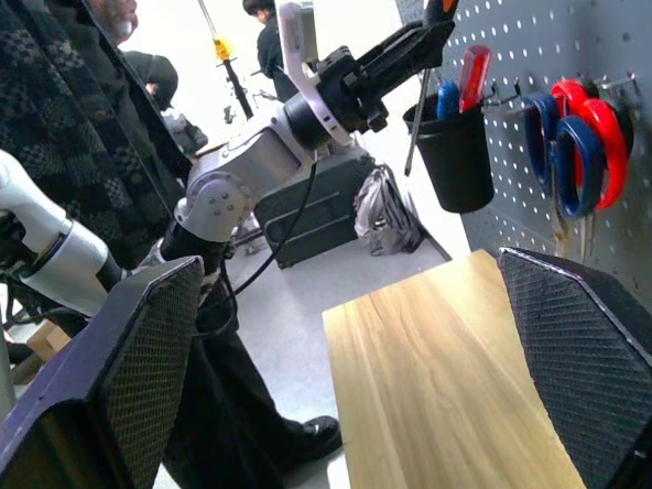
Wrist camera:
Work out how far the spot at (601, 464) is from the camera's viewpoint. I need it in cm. That's 7.1 cm.
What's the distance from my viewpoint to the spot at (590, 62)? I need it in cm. It's roughly 32.0 cm from the lens.
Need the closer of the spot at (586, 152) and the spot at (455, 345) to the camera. Closer: the spot at (586, 152)
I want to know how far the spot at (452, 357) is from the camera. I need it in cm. Around 53.0 cm.
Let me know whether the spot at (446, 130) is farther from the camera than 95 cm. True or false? False.
